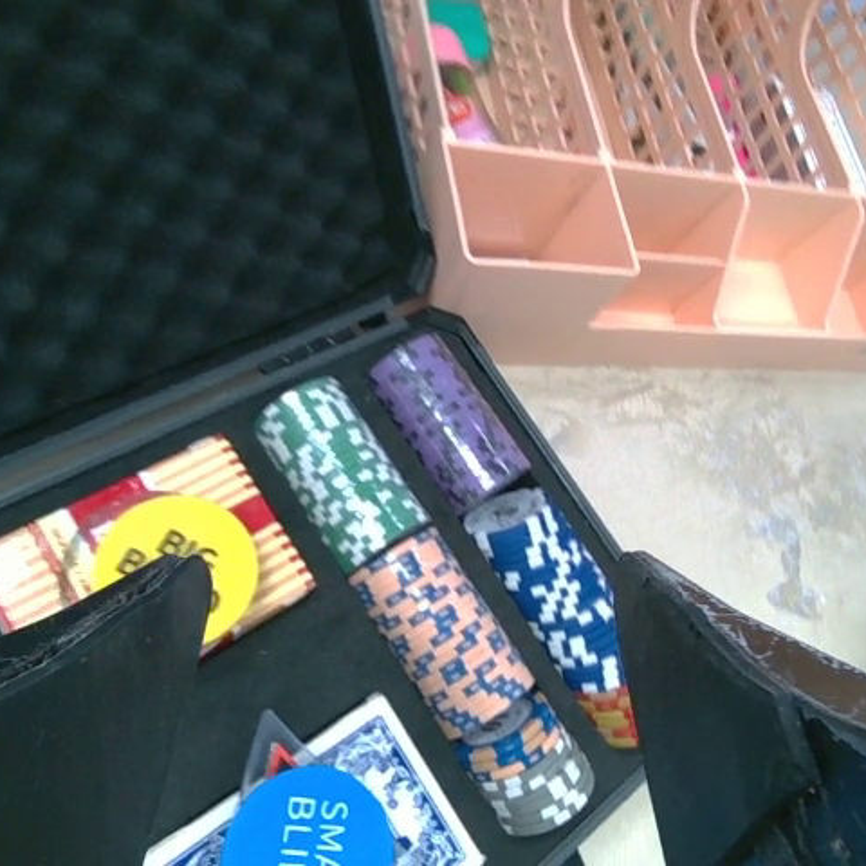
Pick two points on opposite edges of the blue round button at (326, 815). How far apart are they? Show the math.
Real size ~ 4.5 cm
Edge pixels: (235, 815), (386, 815)
Size in pixels = 386 - 235 = 151 px
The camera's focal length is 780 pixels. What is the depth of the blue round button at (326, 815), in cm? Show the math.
Depth = focal length * real size / size in pixels = 780 * 4.5 / 151 = 23.2 cm
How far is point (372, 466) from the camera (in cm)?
28.7
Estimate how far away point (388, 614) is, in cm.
27.4
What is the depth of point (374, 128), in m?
0.321
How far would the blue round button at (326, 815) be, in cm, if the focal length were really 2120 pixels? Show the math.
Depth = focal length * real size / size in pixels = 2120 * 4.5 / 151 = 63.2 cm
